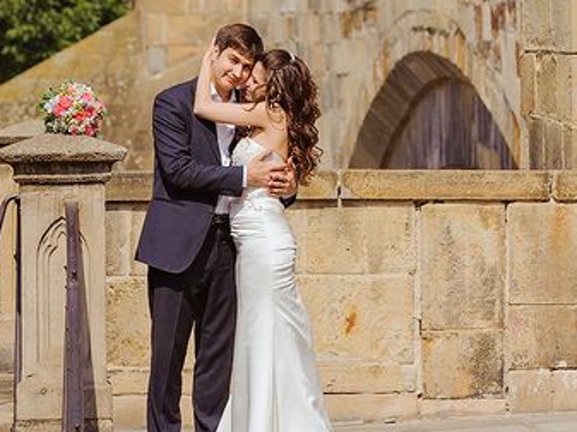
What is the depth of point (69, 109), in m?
12.078
